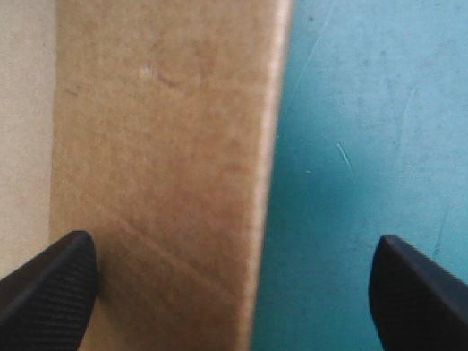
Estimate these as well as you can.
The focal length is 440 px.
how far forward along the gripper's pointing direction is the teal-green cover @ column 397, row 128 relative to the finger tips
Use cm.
approximately 6.5 cm
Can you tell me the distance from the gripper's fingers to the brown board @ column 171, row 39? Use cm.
approximately 6.3 cm
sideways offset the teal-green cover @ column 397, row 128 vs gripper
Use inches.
right by 2.6 in
